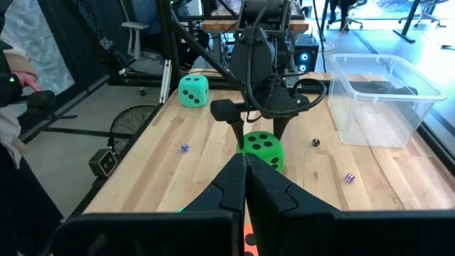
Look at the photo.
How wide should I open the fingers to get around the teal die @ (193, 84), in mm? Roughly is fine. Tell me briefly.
90 mm or so.

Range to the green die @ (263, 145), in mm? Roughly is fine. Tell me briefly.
The camera is 451 mm from the green die @ (263, 145).

